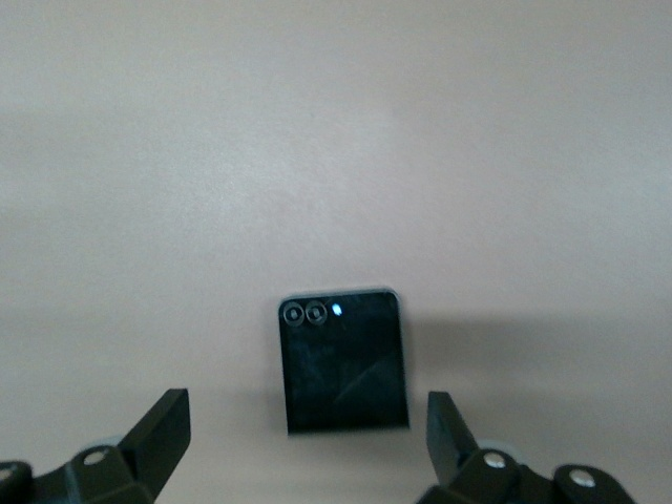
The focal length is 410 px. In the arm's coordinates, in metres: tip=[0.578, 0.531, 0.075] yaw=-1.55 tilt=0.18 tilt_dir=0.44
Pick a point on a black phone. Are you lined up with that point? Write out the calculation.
Black phone: pixel (343, 360)
Where the gripper would land: (328, 361)
Offset right in the picture ≈ 0.009 m
Offset up in the picture ≈ 0.001 m
Picture right, in the arm's axes = (cos(yaw), sin(yaw)) = (cos(-1.55), sin(-1.55)) = (0.021, -1.000)
Picture up, in the arm's axes = (-sin(yaw), cos(yaw)) = (1.000, 0.021)
Move = offset right × picture right + offset up × picture up = 0.009 × (0.021, -1.000) + 0.001 × (1.000, 0.021) = (0.001, -0.009) m
Goal = tip + move = (0.578, 0.531) + (0.001, -0.009) = (0.579, 0.522) m
Length of the move = √(0.001² + (-0.009)²) = 0.009 m
Lined up (within 0.02 m)? 0.009 < 0.02, so yes
